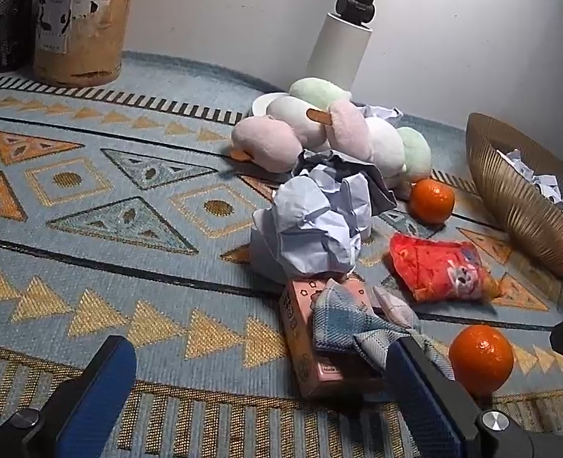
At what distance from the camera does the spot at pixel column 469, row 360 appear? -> 174 millimeters.
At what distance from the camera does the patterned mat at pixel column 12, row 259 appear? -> 159 millimeters.
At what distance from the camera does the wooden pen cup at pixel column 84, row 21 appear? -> 276 millimeters.
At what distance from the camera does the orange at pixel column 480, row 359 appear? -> 171 millimeters.
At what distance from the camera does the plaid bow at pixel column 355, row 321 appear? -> 154 millimeters.
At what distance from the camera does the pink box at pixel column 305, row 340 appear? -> 161 millimeters.
